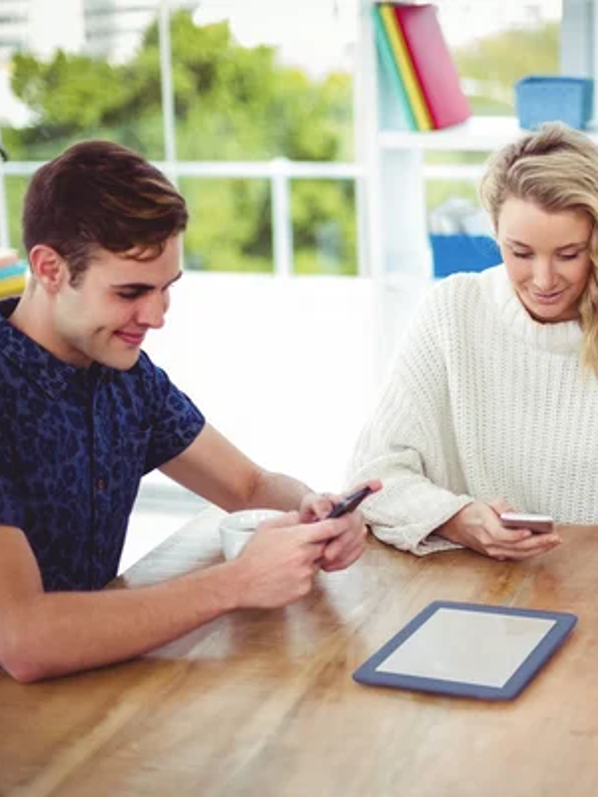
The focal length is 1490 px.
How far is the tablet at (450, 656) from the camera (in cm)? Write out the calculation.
Edges: (353, 677), (575, 617)
True size ≈ 26.3 cm
Apparent size = √((575 − 353)² + (677 − 617)²) = 230 px
Depth = focal length × true size / apparent size = 1490 × 26.3 / 230 = 170.4 cm
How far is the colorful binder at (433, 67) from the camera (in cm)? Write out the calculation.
Edges: (413, 4), (455, 126)
True size ≈ 32.5 cm
Apparent size = √((455 − 413)² + (126 − 4)²) = 129 px
Depth = focal length × true size / apparent size = 1490 × 32.5 / 129 = 375.4 cm
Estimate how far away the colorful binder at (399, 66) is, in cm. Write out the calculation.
Edges: (379, 3), (421, 130)
True size ≈ 34.3 cm
Apparent size = √((421 − 379)² + (130 − 3)²) = 134 px
Depth = focal length × true size / apparent size = 1490 × 34.3 / 134 = 381.4 cm
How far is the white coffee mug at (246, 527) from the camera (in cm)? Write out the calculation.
Edges: (225, 560), (277, 511)
True size ≈ 9.7 cm
Apparent size = √((277 − 225)² + (560 − 511)²) = 71 px
Depth = focal length × true size / apparent size = 1490 × 9.7 / 71 = 203.6 cm
